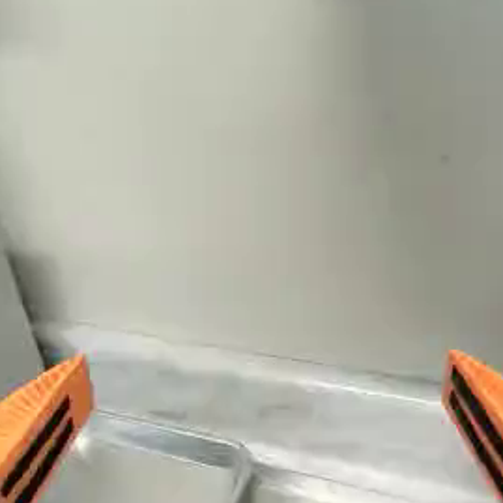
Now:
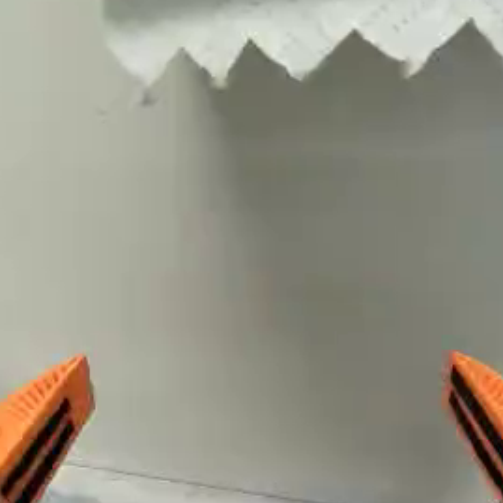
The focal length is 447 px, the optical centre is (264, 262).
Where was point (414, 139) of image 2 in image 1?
out of view
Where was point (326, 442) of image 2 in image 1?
[415, 312]
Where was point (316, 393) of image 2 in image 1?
[413, 261]
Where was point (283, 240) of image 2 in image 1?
[399, 91]
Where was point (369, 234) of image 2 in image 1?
[494, 83]
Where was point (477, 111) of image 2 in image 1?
out of view
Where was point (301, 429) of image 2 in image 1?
[392, 299]
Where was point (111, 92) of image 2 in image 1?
out of view
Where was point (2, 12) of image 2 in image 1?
out of view
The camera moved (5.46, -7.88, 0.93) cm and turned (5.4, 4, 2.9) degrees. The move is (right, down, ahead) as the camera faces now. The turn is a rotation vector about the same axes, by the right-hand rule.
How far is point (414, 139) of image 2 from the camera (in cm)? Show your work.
Same point in image 1: out of view, so can't triangulate
Estimated depth ≈ 28.0 cm
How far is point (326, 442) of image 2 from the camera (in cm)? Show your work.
Same point in image 1: (415, 312)
Lens distortion: small
Without the rotation = (415, 312) rotated by (-5.4, -4, -2.9) degrees = (386, 347)
Parallax in y = 347 − 442 = -95 px
Pixels from centre = 347 − 262 = 85 px
Depth = (focal length × move down − pixels from centre × move ahead) ÷ parallax = (447 × (-7.88) − 85 × 0.93) ÷ (-95) = (-3522.36 − 79.05) ÷ (-95) = -3601.41 ÷ (-95) = 37.9 cm
